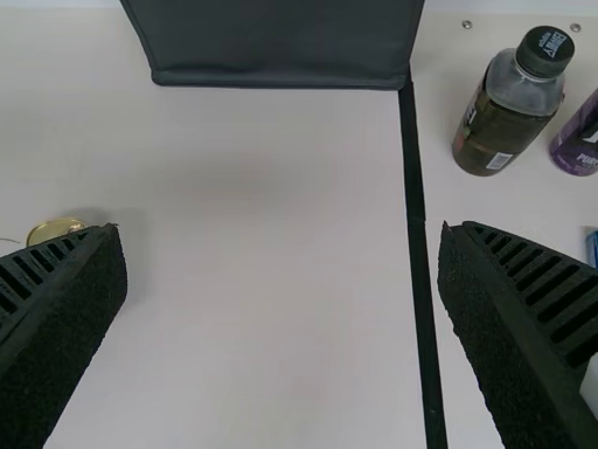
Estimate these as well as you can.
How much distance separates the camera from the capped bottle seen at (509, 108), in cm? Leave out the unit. 37.9
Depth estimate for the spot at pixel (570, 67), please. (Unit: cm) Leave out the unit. 54.1
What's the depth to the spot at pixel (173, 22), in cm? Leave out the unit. 45.7
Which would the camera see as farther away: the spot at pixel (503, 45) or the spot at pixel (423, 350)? spot at pixel (503, 45)
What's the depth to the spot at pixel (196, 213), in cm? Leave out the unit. 47.8
